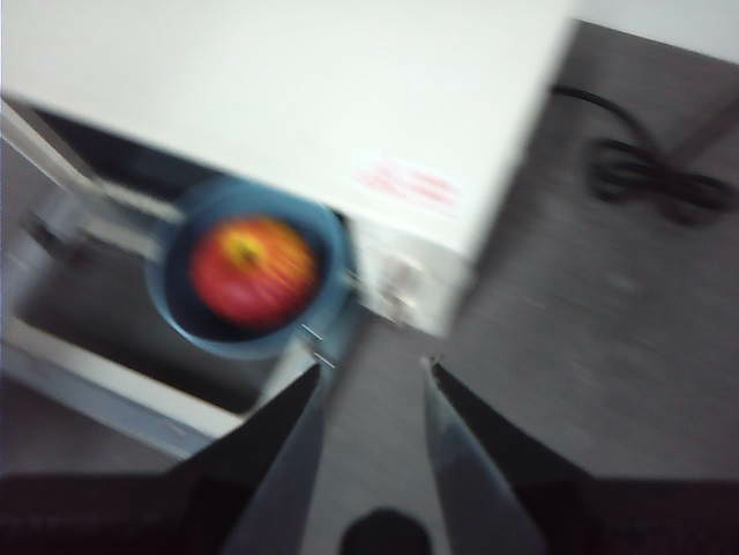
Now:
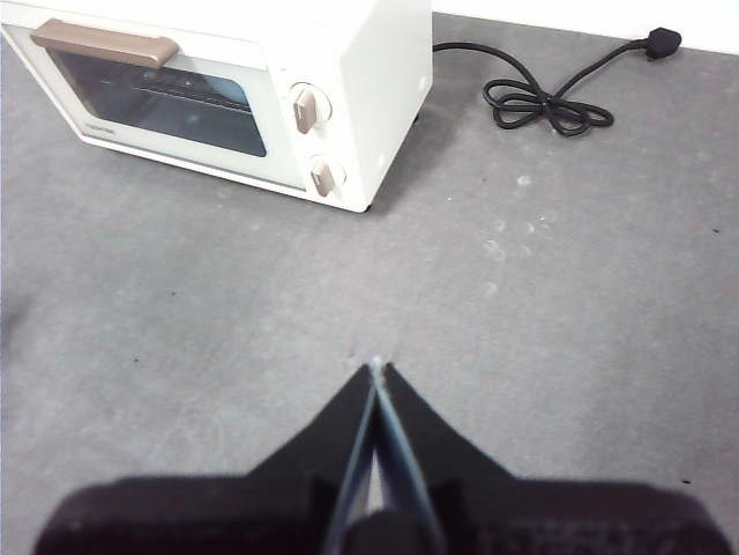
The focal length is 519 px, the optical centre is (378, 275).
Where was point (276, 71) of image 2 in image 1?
[369, 238]
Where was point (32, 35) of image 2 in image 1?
out of view
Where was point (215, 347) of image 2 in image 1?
hidden
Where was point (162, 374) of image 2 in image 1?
hidden
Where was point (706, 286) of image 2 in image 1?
out of view
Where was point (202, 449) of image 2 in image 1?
out of view
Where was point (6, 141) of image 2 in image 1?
out of view
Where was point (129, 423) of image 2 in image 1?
out of view
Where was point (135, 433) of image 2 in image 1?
out of view
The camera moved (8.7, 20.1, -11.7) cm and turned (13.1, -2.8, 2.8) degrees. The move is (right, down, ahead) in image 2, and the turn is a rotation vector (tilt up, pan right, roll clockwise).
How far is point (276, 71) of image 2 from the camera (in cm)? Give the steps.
Match in image 1: (369, 238)
Lens distortion: small
Without the rotation = (369, 238) rotated by (-13.1, 2.8, -2.8) degrees = (396, 357)
Shift in y = 357 - 71 = 286 px
Pixels from centre = 357 - 275 = 82 px
Depth = (focal length × move down - pixels from centre × move ahead) / shift = (519 × 20.1 - 82 × (-11.7)) / 286 = (10431.9 - (-959.4)) / 286 = 11391.3 / 286 = 39.8 cm
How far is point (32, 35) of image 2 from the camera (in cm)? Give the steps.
Match in image 1: out of view, so can't triangulate
Estimated depth ≈ 45.2 cm
